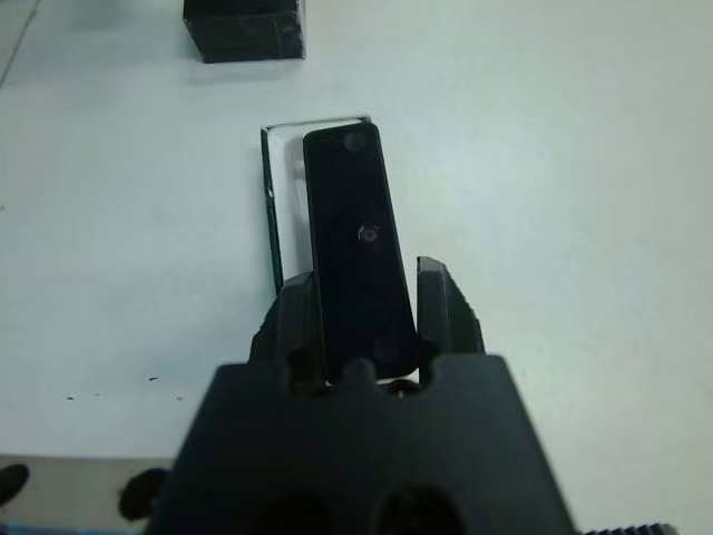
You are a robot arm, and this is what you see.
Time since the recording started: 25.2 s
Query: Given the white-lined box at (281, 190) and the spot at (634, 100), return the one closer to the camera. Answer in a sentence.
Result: In the comparison between the white-lined box at (281, 190) and the spot at (634, 100), the closer to the camera is the white-lined box at (281, 190).
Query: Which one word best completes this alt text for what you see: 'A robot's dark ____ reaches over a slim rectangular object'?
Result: Gripper
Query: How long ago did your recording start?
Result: It started 25.2 seconds ago.
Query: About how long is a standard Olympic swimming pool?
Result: 50 metres
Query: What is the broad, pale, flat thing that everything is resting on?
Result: It looks like a white tabletop.
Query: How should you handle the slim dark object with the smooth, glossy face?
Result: Hold it gently by its edges so the glossy face doesn't get scratched or smudged.
